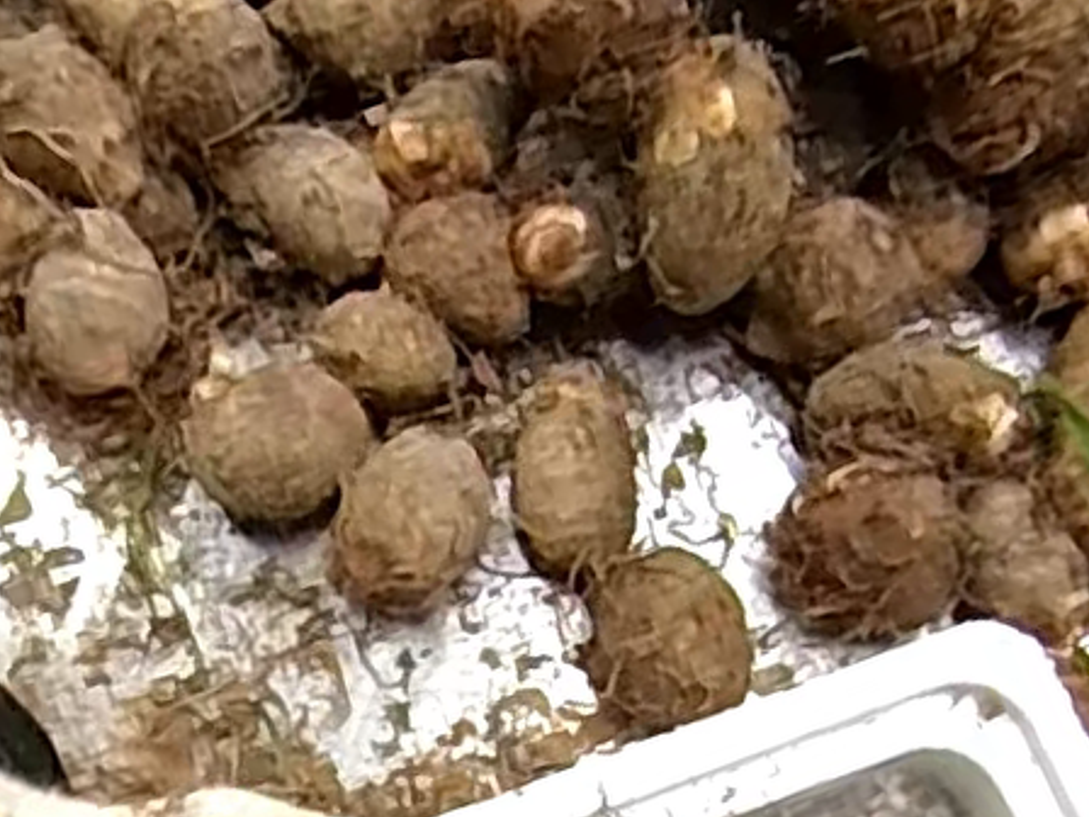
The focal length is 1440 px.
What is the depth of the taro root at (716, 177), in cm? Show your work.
Endpoints: (710, 37), (720, 310)
Real size ≈ 7.8 cm
Size in pixels = sqrt((720 - 710)^2 + (310 - 37)^2) = 273 px
Distance from the camera = focal length * real size / size in pixels = 1440 * 7.8 / 273 = 41.1 cm
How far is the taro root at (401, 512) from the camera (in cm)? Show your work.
Endpoints: (411, 428), (411, 620)
Real size ≈ 5.7 cm
Size in pixels = 620 - 428 = 192 px
Distance from the camera = focal length * real size / size in pixels = 1440 * 5.7 / 192 = 42.8 cm
